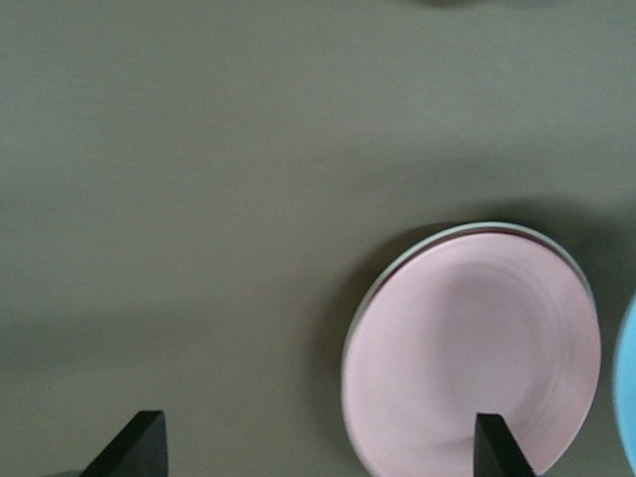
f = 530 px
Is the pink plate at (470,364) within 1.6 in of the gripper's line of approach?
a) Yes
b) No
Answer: b) No
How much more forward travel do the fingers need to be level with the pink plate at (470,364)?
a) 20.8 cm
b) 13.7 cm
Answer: a) 20.8 cm
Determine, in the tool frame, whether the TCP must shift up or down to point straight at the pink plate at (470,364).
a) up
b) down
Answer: b) down
